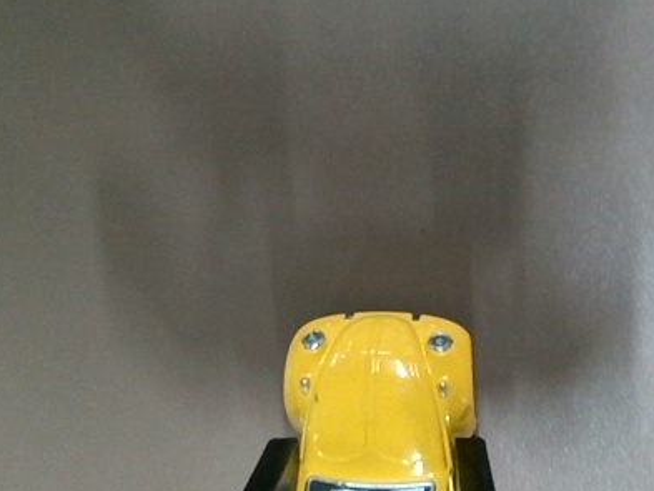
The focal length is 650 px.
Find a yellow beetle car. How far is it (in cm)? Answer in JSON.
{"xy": [376, 381], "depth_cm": 14.3}
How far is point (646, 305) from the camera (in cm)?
15.8
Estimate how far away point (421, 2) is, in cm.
15.4
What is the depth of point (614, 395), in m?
0.162
